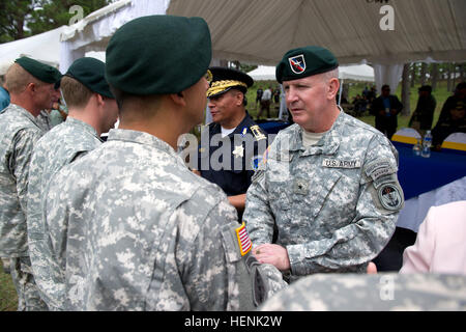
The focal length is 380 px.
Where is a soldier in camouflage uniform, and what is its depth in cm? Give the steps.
Location: (149, 188)
Opposite edges: (149, 308), (151, 16)
Span in pixels = sqrt((151 - 149)^2 + (308 - 16)^2) = 292 px
Physical span: about 59.2 cm
Depth = focal length * physical span / span in pixels = 380 * 59.2 / 292 = 77.0 cm
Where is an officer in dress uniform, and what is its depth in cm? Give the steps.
Location: (230, 136)
Opposite edges: (228, 68), (239, 214)
Span in pixels = sqrt((239 - 228)^2 + (214 - 68)^2) = 146 px
Physical span: about 67.8 cm
Depth = focal length * physical span / span in pixels = 380 * 67.8 / 146 = 176.5 cm
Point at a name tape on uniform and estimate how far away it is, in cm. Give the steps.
Location: (341, 163)
Opposite edges: (322, 162), (359, 164)
Span in pixels = sqrt((359 - 322)^2 + (164 - 162)^2) = 37 px
Physical span: about 12.1 cm
Depth = focal length * physical span / span in pixels = 380 * 12.1 / 37 = 124.3 cm
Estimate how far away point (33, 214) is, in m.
1.405
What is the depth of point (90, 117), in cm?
132.6
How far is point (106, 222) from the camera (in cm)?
76.0
